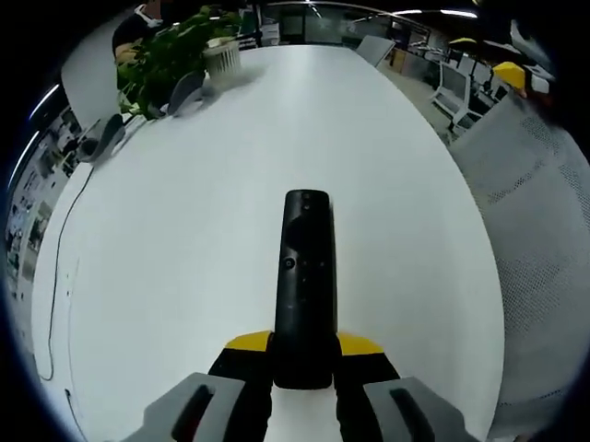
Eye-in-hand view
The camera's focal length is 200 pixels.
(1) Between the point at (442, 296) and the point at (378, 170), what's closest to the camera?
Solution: point at (442, 296)
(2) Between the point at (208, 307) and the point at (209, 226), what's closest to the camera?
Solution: point at (208, 307)
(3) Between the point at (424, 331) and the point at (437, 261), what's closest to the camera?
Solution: point at (424, 331)
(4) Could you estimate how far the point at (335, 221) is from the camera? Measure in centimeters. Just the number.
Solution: 16.5
